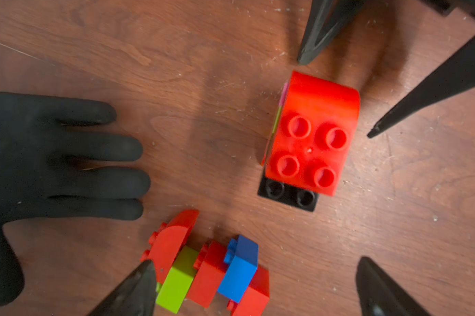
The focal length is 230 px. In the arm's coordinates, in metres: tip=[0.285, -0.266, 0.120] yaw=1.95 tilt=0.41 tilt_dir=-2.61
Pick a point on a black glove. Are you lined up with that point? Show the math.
Black glove: at (23, 166)
Going straight down, the gripper lands at: (267, 186)
Error right in the picture: about -0.188 m
Error up in the picture: about 0.023 m
Picture right, in the arm's axes = (cos(yaw), sin(yaw)) = (cos(1.95), sin(1.95)) = (-0.370, 0.929)
Picture up, in the arm's axes = (-sin(yaw), cos(yaw)) = (-0.929, -0.370)
Move = error right * picture right + error up * picture up = -0.188 * (-0.370, 0.929) + 0.023 * (-0.929, -0.370) = (0.048, -0.183) m
Goal = tip + move = (0.285, -0.266) + (0.048, -0.183) = (0.333, -0.449) m
Length of the move = sqrt(0.048^2 + (-0.183)^2) = 0.189 m
Lined up (within 0.02 m)? 0.189 >= 0.02, so no
